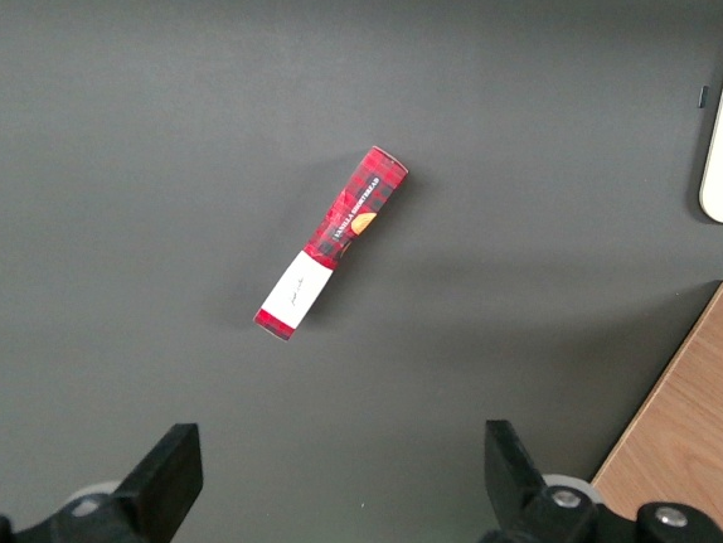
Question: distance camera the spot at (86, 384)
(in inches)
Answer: 24.0 in

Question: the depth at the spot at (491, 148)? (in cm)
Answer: 53.0 cm

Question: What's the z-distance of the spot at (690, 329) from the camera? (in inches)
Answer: 22.8 in

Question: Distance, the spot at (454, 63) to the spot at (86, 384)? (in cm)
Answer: 57.4 cm

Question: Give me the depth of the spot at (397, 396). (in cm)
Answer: 60.8 cm

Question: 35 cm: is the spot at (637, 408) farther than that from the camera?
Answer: yes

